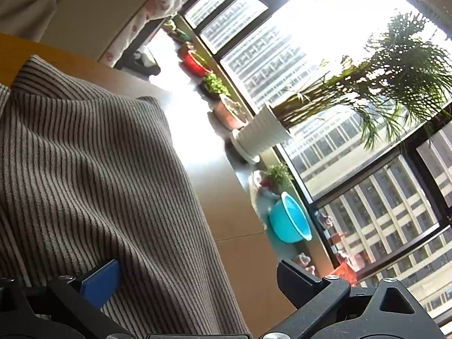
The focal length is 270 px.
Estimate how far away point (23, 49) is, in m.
0.209
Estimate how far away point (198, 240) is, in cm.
18.8
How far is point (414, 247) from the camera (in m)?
1.461
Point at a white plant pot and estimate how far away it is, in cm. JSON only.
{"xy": [264, 132], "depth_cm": 193.2}
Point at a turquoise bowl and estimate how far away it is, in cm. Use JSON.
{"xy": [288, 220], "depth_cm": 166.3}
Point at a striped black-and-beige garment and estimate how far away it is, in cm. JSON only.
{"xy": [68, 177], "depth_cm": 13.6}
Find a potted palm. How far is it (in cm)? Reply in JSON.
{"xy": [407, 79], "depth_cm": 132.5}
